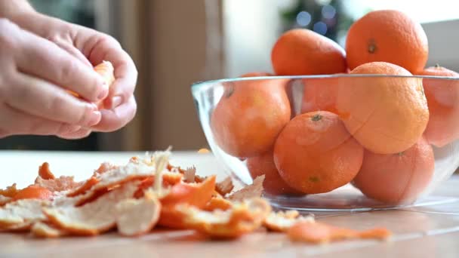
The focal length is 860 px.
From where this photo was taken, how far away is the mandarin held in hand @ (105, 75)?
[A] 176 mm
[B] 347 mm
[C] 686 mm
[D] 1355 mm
C
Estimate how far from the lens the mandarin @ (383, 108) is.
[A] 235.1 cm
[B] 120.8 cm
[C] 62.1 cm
C
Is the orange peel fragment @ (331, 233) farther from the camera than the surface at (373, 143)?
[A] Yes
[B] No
B
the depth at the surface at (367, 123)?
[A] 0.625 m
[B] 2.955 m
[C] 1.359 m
A
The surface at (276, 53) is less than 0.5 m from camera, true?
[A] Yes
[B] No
B
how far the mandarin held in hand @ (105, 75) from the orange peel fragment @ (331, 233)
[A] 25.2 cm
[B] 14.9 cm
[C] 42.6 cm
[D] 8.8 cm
A
